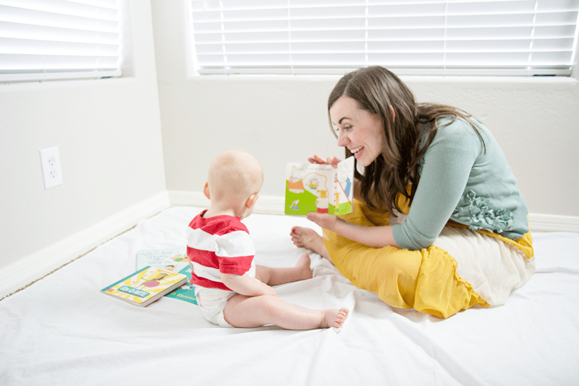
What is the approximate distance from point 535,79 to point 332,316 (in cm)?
137

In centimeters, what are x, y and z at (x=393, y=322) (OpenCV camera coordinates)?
(26, 33, 112)

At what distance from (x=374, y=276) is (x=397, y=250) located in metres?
0.10

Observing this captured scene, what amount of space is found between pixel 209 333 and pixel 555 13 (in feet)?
5.94

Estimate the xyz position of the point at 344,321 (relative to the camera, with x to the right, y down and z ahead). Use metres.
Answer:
(0.14, 0.33, 1.13)

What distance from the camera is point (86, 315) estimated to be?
120 cm

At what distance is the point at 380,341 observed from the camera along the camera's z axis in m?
1.04

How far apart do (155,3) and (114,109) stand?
59 centimetres

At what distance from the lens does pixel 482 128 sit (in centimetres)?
125

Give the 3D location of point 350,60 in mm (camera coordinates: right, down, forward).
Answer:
(275, -600, 2000)

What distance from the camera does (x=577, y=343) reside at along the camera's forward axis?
1026 millimetres

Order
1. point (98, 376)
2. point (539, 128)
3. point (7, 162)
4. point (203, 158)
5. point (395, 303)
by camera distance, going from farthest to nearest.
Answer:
point (203, 158)
point (539, 128)
point (7, 162)
point (395, 303)
point (98, 376)

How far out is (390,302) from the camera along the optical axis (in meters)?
1.17

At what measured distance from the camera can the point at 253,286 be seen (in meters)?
1.10

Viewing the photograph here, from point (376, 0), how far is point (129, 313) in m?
1.58

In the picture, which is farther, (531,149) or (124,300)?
(531,149)

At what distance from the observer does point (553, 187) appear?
1.85m

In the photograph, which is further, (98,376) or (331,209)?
(331,209)

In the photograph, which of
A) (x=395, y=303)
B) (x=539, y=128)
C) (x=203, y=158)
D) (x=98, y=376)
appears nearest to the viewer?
(x=98, y=376)

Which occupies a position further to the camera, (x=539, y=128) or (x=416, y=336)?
(x=539, y=128)

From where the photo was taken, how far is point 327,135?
2.02 m

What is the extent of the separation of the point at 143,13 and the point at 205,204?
94 cm

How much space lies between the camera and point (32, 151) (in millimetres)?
1456
